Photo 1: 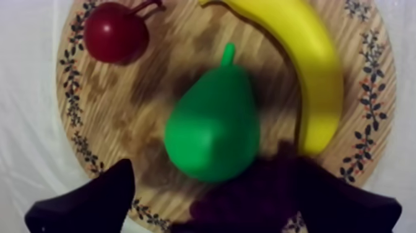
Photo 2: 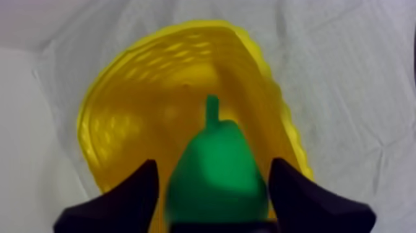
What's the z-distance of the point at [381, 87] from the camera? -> ~24.3 centimeters
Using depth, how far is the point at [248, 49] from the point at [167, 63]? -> ~11.3 centimeters
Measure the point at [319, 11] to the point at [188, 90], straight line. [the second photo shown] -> ~20.0 centimeters
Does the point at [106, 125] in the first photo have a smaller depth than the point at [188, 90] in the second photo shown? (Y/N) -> Y
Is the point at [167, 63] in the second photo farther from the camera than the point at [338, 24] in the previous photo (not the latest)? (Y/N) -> Y
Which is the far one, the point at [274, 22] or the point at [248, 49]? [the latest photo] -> the point at [274, 22]
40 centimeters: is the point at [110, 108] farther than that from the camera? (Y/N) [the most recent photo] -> N
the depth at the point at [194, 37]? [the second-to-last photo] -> ~19.2 centimeters
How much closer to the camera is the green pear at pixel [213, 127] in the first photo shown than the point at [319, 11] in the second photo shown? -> 11.1 centimeters
